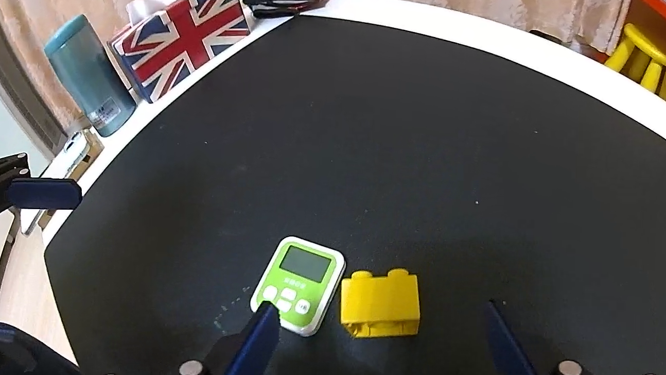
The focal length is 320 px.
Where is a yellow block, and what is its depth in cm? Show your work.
Pixel: (376, 305)
Opposite edges: (341, 304), (418, 301)
Size in pixels = √((418 − 341)² + (304 − 301)²) = 77 px
True size ≈ 3.1 cm
Depth = focal length × true size / size in pixels = 320 × 3.1 / 77 = 12.9 cm
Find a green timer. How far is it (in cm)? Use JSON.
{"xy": [301, 277], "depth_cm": 15.9}
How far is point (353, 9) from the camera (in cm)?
35.4
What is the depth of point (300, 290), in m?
0.16
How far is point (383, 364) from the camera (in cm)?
14.0
